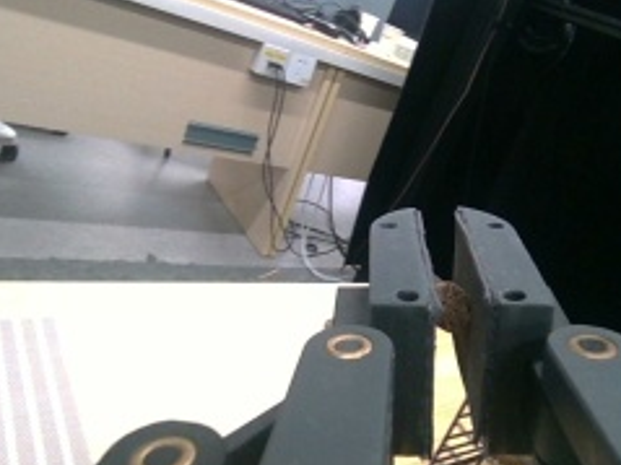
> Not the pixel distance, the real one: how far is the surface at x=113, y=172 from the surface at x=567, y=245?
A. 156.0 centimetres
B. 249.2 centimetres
A. 156.0 centimetres
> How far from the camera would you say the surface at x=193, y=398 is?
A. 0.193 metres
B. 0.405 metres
B. 0.405 metres
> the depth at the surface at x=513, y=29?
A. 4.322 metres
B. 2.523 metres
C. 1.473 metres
C. 1.473 metres
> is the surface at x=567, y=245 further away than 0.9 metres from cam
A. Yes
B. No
A. Yes
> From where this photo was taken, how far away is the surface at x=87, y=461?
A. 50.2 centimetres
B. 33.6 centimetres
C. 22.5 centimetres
B. 33.6 centimetres
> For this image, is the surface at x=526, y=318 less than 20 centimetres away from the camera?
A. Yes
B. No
A. Yes
